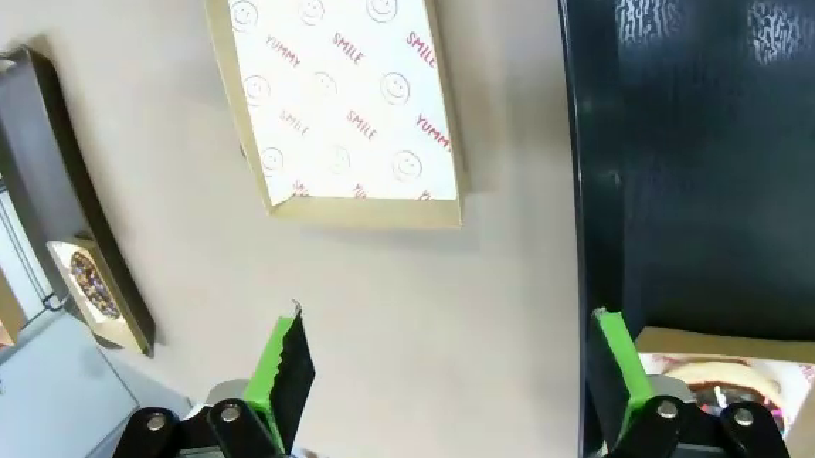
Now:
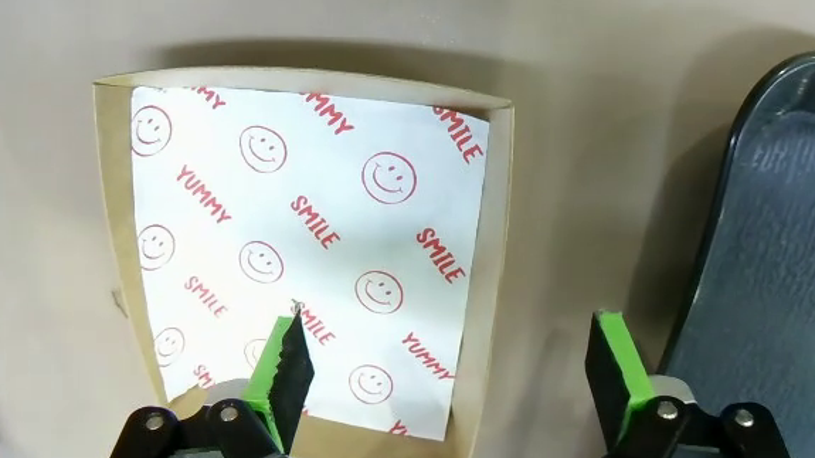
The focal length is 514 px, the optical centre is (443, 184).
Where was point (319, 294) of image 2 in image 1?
[361, 101]
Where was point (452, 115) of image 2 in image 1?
out of view
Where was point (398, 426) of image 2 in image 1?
[425, 193]
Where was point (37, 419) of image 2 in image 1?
[197, 297]
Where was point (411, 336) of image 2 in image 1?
[421, 117]
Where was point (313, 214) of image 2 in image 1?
[346, 43]
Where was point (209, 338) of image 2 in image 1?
[300, 155]
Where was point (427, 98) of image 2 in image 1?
out of view
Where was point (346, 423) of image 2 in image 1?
[394, 203]
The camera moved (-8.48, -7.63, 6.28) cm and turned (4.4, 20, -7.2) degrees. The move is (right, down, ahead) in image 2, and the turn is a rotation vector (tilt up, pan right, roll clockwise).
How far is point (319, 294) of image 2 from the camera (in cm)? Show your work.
Match in image 1: (361, 101)
Lens distortion: small
With the camera's turn undone = (361, 101) rotated by (-4.4, -20, 7.2) degrees = (170, 111)
Parallax in y = 111 - 294 = -183 px
Pixels from centre = 111 - 184 = -73 px
Depth = (focal length * move down - pixels from centre * move ahead) / parallax = (514 * (-7.63) - (-73) * 6.28) / (-183) = (-3921.82 - (-458.44)) / (-183) = -3463.38 / (-183) = 18.9 cm
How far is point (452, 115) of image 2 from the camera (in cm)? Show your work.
Match in image 1: out of view, so can't triangulate
Depth ≈ 15.1 cm
